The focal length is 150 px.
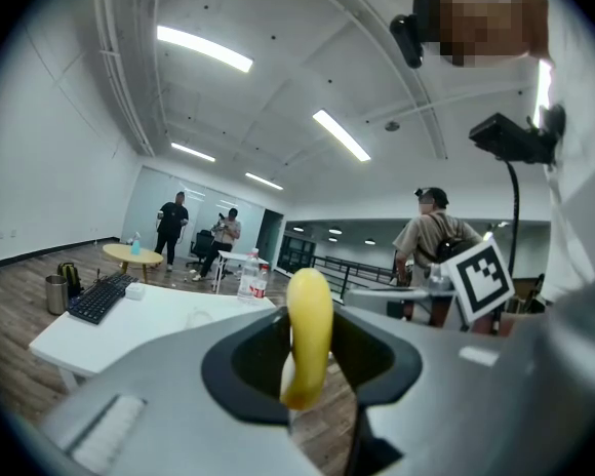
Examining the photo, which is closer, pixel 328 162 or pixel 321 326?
pixel 321 326

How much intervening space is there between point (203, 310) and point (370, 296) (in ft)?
2.263

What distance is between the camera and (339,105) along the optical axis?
2.115 metres

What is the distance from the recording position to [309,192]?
5263 millimetres

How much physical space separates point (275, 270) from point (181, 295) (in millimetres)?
5116

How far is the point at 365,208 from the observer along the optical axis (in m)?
3.414

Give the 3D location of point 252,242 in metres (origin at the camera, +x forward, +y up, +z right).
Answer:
(5.481, -0.170, -1.616)

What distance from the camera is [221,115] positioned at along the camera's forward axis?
2873 mm

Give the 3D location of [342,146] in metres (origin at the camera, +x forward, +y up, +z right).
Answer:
(3.178, 2.145, 1.031)

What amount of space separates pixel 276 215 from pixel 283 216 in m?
0.302

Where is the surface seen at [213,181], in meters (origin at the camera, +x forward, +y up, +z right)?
(4.567, 1.855, -2.763)

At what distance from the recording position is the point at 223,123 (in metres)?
3.186

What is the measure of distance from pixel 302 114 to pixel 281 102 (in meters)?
0.473

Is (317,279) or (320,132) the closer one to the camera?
(317,279)

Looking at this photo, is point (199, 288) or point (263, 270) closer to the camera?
point (263, 270)

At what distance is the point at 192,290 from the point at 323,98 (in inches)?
154.74

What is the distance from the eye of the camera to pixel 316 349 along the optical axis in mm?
89

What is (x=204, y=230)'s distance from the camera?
4160mm

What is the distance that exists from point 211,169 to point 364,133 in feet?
15.152

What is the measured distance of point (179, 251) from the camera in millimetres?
4028

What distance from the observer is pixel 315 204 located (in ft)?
16.018

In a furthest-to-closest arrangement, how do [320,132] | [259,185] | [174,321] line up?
1. [259,185]
2. [320,132]
3. [174,321]

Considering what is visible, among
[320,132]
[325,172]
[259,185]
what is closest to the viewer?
[320,132]
